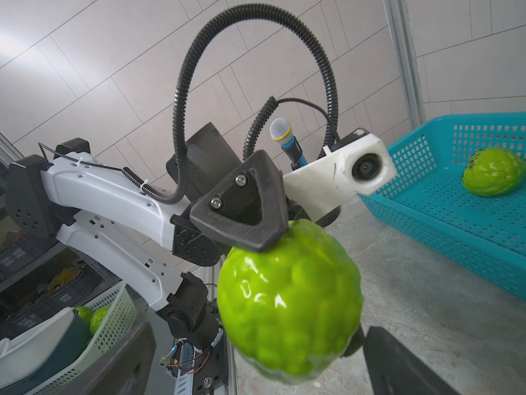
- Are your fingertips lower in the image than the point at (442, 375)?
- no
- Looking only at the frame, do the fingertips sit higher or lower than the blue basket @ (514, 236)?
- lower
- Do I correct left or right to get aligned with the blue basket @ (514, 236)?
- right
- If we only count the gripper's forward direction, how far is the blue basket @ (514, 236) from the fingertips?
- 0.219 meters
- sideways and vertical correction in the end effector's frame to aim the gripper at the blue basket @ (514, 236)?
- 0.381 meters to the right; 0.092 meters down
